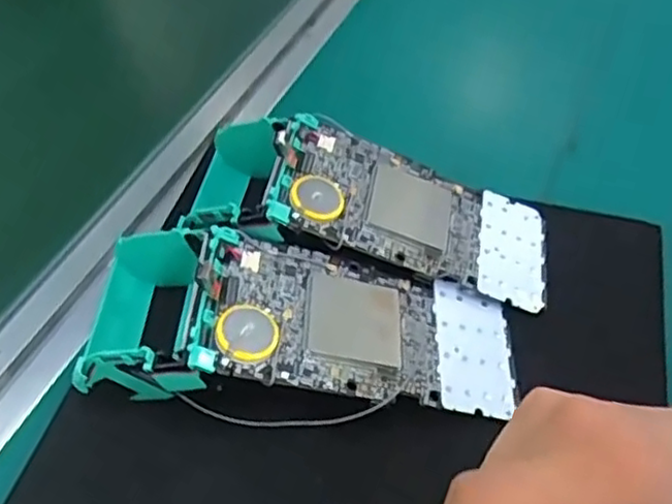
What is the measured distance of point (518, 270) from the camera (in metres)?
0.331

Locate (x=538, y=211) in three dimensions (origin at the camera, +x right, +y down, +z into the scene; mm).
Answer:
(104, -21, 359)

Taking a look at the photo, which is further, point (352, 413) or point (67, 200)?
point (67, 200)

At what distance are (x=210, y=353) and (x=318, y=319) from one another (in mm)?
47

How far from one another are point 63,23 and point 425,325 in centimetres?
121.0

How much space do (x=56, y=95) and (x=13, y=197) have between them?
276 mm

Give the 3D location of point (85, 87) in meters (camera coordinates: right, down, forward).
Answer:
(-0.492, -0.323, 1.366)

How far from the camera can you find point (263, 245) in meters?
0.301

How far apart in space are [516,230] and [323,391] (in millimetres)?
141

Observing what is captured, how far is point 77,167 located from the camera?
148.5 cm

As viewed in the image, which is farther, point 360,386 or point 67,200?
point 67,200

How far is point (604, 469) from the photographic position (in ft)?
0.634

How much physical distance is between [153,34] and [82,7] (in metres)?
1.079

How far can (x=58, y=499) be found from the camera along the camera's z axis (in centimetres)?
27.4

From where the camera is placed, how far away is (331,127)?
0.339 m

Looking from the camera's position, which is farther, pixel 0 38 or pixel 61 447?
pixel 0 38

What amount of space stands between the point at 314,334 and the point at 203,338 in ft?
0.145

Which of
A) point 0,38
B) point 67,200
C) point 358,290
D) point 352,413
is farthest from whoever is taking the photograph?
point 67,200

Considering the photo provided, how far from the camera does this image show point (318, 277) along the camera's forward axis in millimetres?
299

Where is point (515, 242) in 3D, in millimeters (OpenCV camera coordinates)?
(89, -5, 343)

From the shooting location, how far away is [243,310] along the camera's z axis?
10.93 inches

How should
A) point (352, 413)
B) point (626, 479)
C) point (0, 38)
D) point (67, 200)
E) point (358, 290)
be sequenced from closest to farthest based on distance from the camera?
point (626, 479), point (352, 413), point (358, 290), point (0, 38), point (67, 200)

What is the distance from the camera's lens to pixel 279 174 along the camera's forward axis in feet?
1.024
